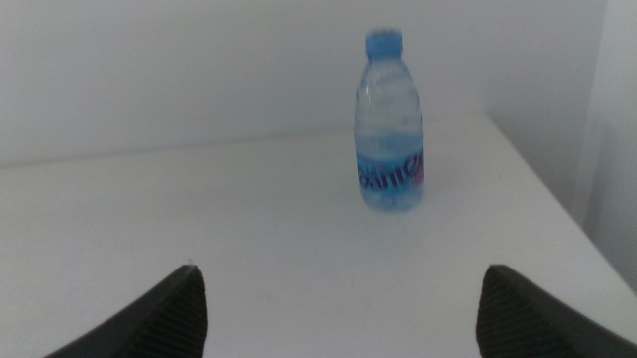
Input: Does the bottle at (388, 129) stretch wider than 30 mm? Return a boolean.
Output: true
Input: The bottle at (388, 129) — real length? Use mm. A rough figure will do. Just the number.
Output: 168
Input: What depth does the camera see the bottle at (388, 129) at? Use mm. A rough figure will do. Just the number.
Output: 399
